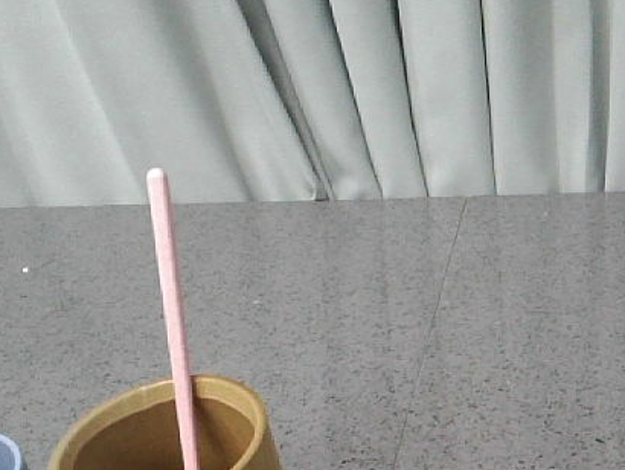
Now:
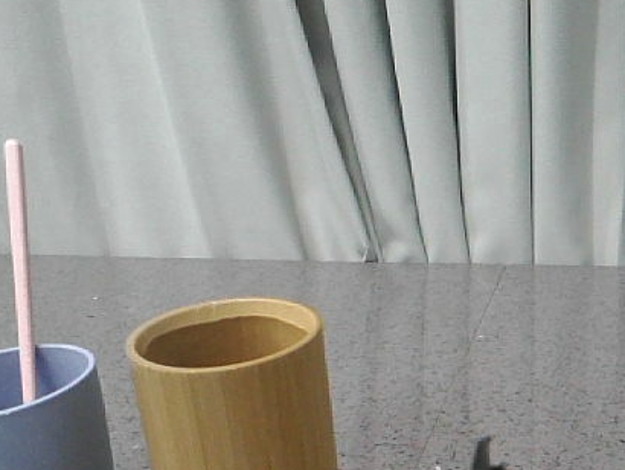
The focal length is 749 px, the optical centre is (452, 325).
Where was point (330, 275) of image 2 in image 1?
[278, 222]
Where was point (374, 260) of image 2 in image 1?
[324, 198]
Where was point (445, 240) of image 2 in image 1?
[400, 172]
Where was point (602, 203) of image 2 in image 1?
[567, 126]
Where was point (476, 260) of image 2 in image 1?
[434, 193]
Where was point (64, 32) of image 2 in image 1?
out of view
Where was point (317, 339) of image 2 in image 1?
[265, 441]
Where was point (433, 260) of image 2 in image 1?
[388, 195]
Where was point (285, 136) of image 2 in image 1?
[210, 66]
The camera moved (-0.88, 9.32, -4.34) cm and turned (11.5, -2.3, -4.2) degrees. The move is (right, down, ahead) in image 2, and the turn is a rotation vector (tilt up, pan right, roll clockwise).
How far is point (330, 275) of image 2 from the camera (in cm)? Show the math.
Same point in image 1: (278, 222)
Lens distortion: small
Corrected for the turn = (278, 222) rotated by (-11.5, 2.3, 4.2) degrees = (313, 362)
Shift in y = 362 - 275 = 87 px
Pixels from centre = 362 - 325 = 37 px
Depth = (focal length · move down - pixels from centre · move ahead) / shift = (749 · 9.32 - 37 · (-4.34)) / 87 = (6980.68 - (-160.58)) / 87 = 7141.26 / 87 = 82.1 cm
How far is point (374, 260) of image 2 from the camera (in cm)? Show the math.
Same point in image 1: (324, 198)
Lens distortion: small
Corrected for the turn = (324, 198) rotated by (-11.5, 2.3, 4.2) degrees = (360, 342)
Shift in y = 342 - 260 = 82 px
Pixels from centre = 342 - 325 = 17 px
Depth = (focal length · move down - pixels from centre · move ahead) / shift = (749 · 9.32 - 17 · (-4.34)) / 82 = (6980.68 - (-73.78)) / 82 = 7054.46 / 82 = 86.0 cm
